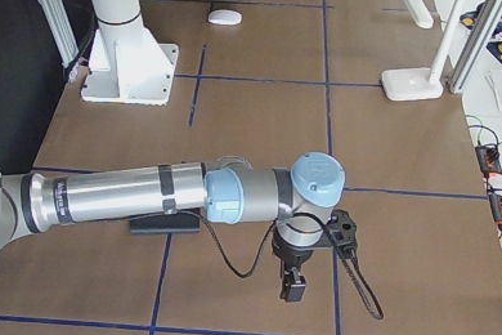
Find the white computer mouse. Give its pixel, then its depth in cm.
(224, 17), 162.8 cm
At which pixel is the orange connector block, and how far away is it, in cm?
(500, 195), 130.0 cm
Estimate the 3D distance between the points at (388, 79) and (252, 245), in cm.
70.6
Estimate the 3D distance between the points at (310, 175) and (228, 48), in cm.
104.1
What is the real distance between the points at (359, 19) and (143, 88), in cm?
79.3
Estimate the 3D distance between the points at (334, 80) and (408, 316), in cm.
75.7
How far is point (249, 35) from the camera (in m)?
1.61
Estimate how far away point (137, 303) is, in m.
1.05
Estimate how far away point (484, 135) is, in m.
1.46
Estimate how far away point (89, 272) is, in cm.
110.1
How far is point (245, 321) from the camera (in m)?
1.03
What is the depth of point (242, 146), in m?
1.31
